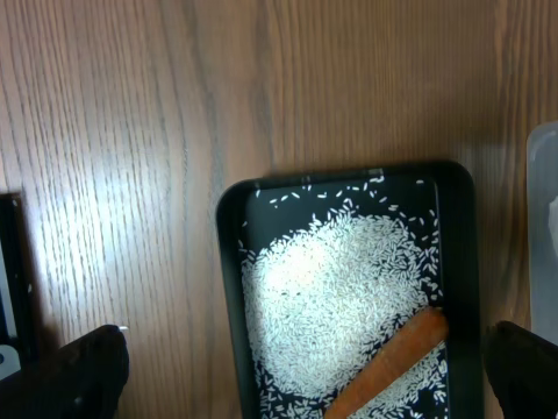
Say how much deeper the spot at <412, 319> sits than the spot at <99, 370>. Use mm. 217
What's the depth to the spot at <126, 309> (mm)? 306
I'd like to know the distance between the spot at <126, 309> and the spot at <99, 370>. Use mm. 238
